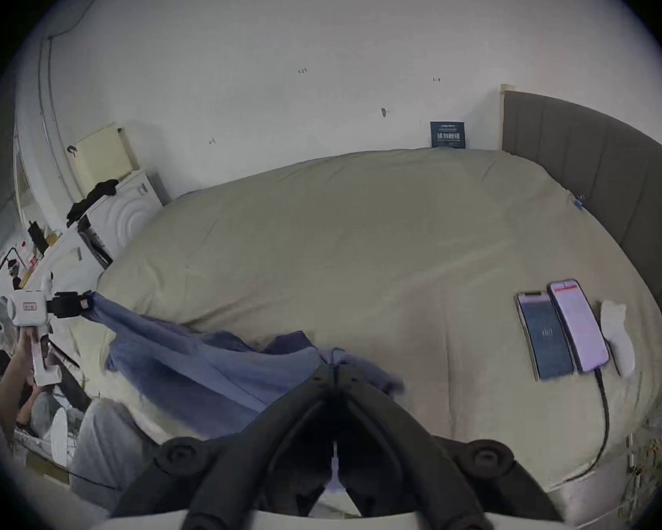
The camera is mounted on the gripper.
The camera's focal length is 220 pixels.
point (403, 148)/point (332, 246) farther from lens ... Point (403, 148).
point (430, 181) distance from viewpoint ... 567 millimeters.
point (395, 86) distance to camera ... 773 millimeters.
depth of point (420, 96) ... 778 millimeters.
